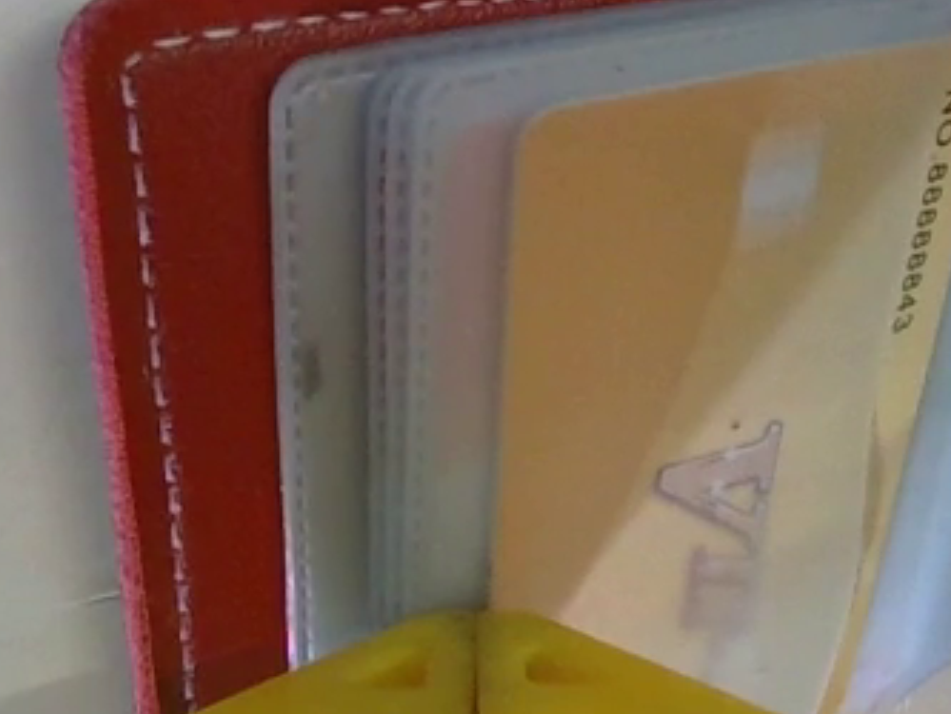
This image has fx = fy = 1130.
### What's the remaining forward stroke to the tan-orange credit card at <732, 261>? In centimeters, please.
Roughly 1.4 cm

### How much lateral travel brings the tool tip in line with the tan-orange credit card at <732, 261>? In centimeters, please.
2.1 cm right

### In this camera frame, is the tan-orange credit card at <732, 261> above or below where the gripper is pointing, i.e. should it move up or down?
Up

